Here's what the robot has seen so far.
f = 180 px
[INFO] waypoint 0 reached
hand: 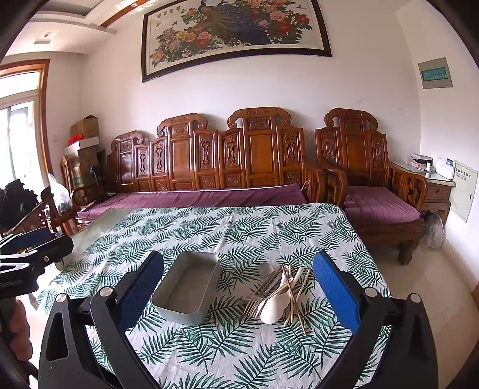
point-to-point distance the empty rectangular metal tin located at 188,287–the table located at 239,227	33cm.
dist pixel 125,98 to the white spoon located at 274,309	221cm.
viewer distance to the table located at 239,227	71cm.
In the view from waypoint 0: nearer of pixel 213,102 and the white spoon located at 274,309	The white spoon located at 274,309.
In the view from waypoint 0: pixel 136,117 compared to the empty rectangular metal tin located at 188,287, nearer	The empty rectangular metal tin located at 188,287.
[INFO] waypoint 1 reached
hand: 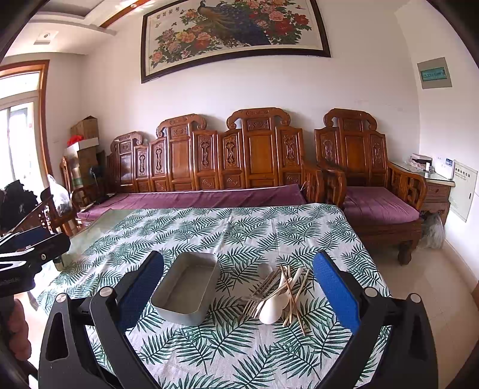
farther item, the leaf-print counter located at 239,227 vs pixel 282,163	Pixel 282,163.
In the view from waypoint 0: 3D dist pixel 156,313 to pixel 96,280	28cm.
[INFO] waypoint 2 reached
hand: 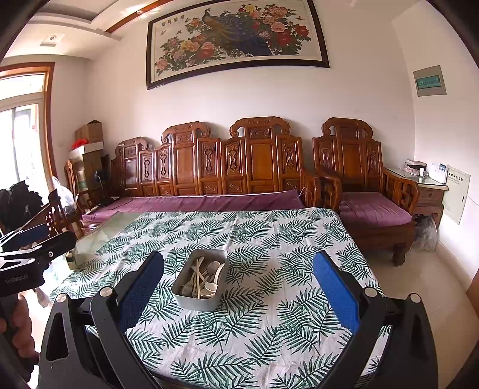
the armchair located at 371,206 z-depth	103cm.
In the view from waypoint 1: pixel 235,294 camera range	41cm.
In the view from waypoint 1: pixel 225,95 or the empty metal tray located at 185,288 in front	The empty metal tray located at 185,288.
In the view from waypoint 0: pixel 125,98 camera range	151cm.
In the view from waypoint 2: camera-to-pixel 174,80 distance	144cm.
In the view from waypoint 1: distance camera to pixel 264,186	147cm.
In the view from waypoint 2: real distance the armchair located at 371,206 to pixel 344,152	57cm.
